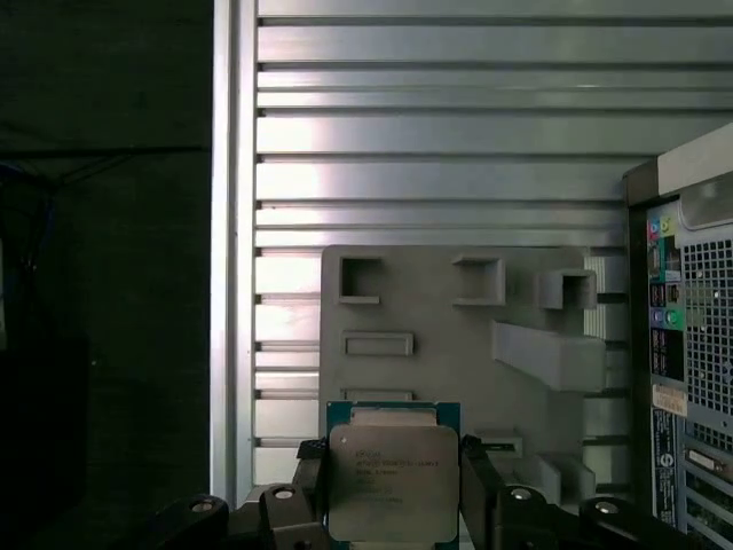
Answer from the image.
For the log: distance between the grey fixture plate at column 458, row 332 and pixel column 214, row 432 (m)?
0.219 m
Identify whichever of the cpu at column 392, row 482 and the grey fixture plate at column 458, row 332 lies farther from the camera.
The grey fixture plate
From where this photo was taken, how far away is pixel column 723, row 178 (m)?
0.272 m
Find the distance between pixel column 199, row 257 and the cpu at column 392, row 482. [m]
1.179 m
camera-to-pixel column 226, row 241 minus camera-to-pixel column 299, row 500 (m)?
0.275 m
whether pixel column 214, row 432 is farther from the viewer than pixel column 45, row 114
Nope
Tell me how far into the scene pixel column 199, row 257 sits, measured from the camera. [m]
1.228 m
